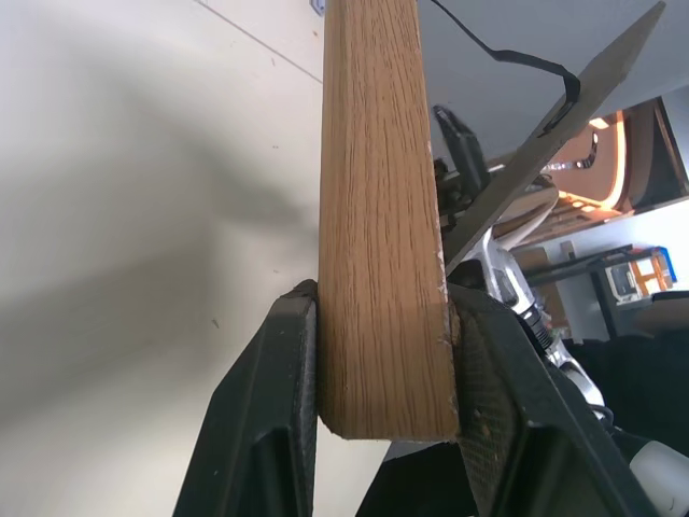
[request] Checking: how far is the point at (241, 51) from the point at (432, 322)?
A. 13 in
B. 8 in
[reply] A. 13 in
[request] Looking at this photo, what's the depth of the point at (684, 501)?
A. 8 in
B. 12 in
C. 6 in
[reply] B. 12 in
[request] Is the separation between the point at (376, 344) and the camera under 1 in?
A. No
B. Yes
[reply] A. No
[request] Which one's further back, the point at (222, 220) or the point at (241, 51)?
A. the point at (241, 51)
B. the point at (222, 220)
[reply] A. the point at (241, 51)
[request] Tell me the distance from the viewpoint to the point at (334, 290).
A. 7 in
B. 3 in
C. 14 in
D. 2 in
[reply] B. 3 in
